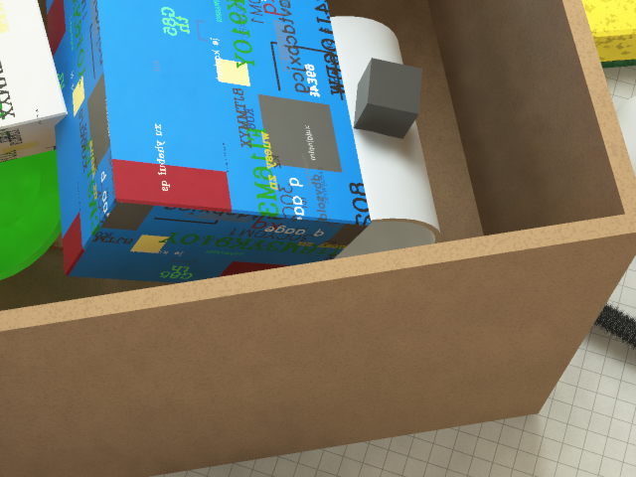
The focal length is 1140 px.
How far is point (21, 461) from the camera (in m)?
0.482
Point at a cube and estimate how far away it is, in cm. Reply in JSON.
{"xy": [388, 98], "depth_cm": 51.2}
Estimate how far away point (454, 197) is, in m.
0.596
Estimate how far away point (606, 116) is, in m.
0.367
